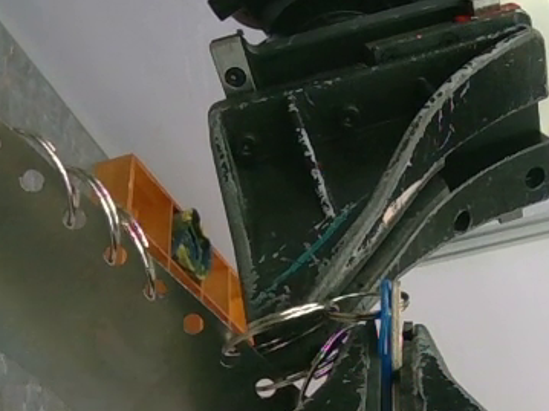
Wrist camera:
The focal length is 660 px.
pixel (532, 240) depth estimate - 100.8 cm.
pixel (320, 52) z distance from camera - 20.4 cm.
pixel (354, 107) behind pixel (300, 277) (depth) - 4.6 cm.
pixel (277, 42)-pixel (317, 309) closer to camera - Pixel (317, 309).
camera-to-pixel (191, 109) distance - 86.7 cm.
